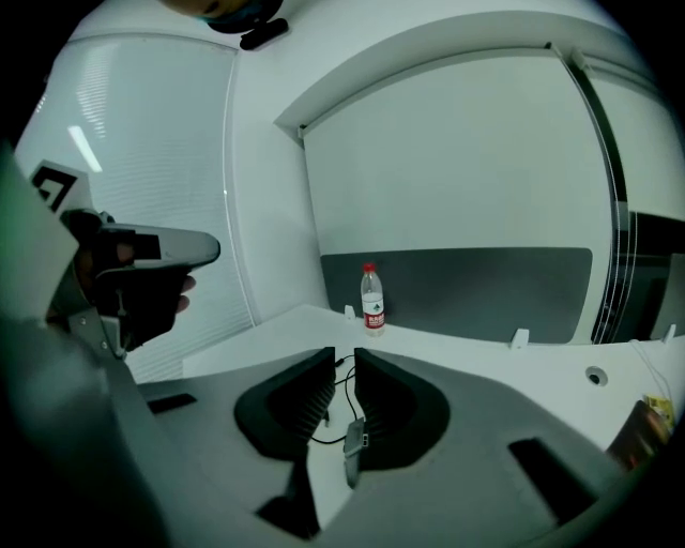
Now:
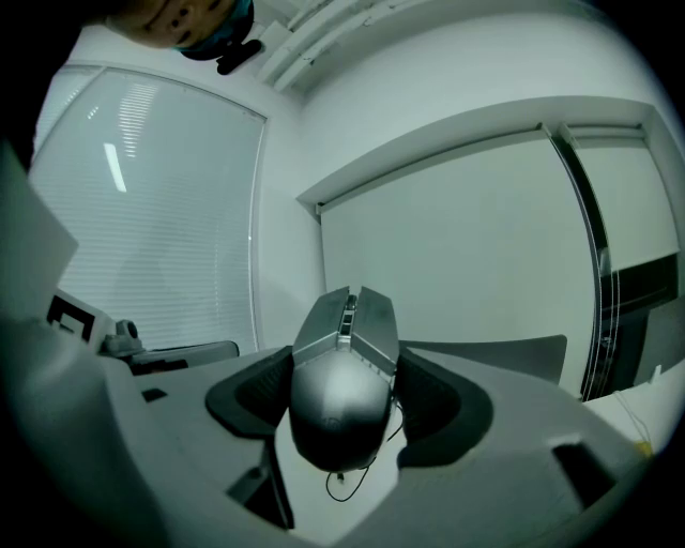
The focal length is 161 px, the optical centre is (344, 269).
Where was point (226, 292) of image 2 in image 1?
[203, 228]
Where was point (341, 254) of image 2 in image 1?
[329, 176]
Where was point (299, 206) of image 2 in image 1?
[278, 130]
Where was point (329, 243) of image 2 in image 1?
[314, 167]
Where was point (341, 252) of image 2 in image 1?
[329, 173]
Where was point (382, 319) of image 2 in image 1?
moved
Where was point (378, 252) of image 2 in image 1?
[369, 165]
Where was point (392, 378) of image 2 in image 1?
on the gripper
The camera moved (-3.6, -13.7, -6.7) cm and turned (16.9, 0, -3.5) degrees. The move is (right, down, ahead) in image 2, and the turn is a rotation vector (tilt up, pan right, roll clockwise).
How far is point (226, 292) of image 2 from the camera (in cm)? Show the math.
Same point in image 1: (203, 228)
Lens distortion: too large to triangulate
Depth ≈ 58.6 cm
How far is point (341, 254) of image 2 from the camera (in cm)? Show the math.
Same point in image 1: (329, 176)
Lens distortion: too large to triangulate
Depth ≈ 85.1 cm
